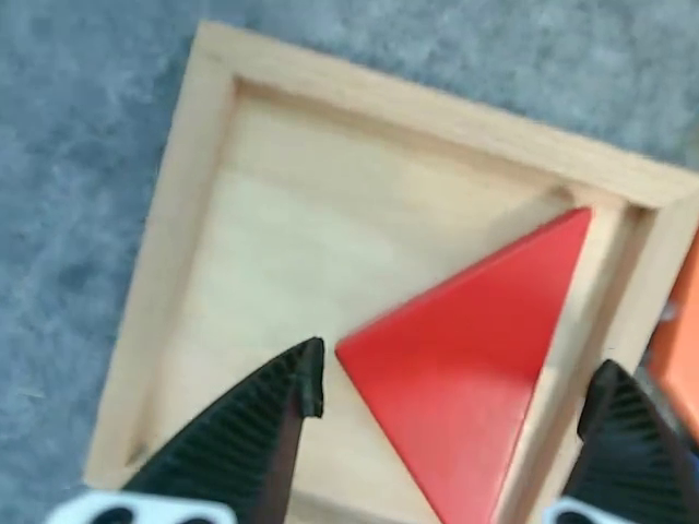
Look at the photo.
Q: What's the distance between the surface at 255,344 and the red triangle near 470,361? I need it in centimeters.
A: Around 5.4 centimeters, point to point.
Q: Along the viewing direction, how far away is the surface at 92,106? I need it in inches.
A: The camera is 4.8 inches from the surface at 92,106.
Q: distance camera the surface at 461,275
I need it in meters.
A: It's about 0.116 meters away.
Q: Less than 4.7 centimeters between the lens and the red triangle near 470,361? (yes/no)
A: No
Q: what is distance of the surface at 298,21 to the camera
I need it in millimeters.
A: Roughly 117 millimeters.
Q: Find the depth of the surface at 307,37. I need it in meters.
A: Roughly 0.117 meters.
